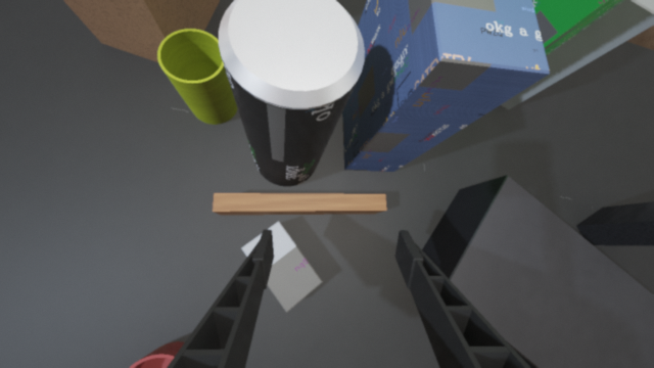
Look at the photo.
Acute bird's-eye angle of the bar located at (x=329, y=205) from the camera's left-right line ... 2°
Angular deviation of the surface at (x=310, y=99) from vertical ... 45°
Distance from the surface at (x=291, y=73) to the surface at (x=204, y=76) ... 0.158 meters
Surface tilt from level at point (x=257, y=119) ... 90°
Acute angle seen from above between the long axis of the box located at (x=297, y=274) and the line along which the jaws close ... 52°
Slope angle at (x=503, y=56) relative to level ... 0°
